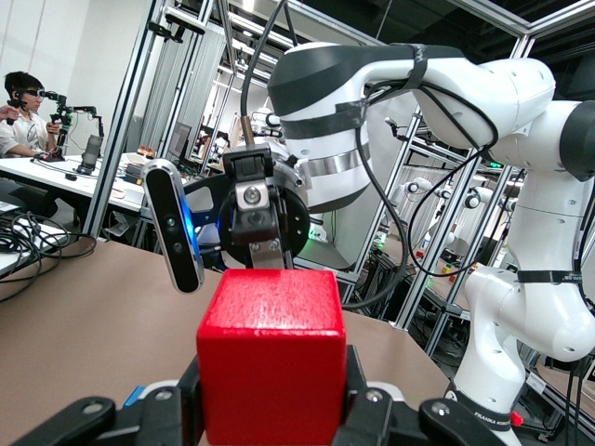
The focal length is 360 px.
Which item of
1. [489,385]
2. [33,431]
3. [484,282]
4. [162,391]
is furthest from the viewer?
[484,282]

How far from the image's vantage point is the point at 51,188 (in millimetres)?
2073

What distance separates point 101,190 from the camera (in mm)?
1187

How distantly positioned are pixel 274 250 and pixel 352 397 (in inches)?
5.59

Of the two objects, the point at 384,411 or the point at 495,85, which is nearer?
the point at 384,411

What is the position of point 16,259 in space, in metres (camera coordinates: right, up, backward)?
(-0.719, -0.083, -0.903)

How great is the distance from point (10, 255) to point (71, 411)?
3.443ft

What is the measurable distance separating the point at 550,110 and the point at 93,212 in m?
1.252

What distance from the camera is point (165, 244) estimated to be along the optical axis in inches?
11.61

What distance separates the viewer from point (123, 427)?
4.16 inches

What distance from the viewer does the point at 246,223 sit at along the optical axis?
0.793 ft

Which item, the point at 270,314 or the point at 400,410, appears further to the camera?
the point at 270,314

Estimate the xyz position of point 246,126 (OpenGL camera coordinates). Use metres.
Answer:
(-0.043, 0.081, -0.291)

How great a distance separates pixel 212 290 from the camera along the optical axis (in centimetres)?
116.1

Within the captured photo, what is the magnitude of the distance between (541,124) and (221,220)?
1.604 ft

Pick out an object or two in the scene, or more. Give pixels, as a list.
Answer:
- seated person (24,122)

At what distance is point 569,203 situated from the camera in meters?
0.572

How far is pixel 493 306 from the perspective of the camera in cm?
72.2
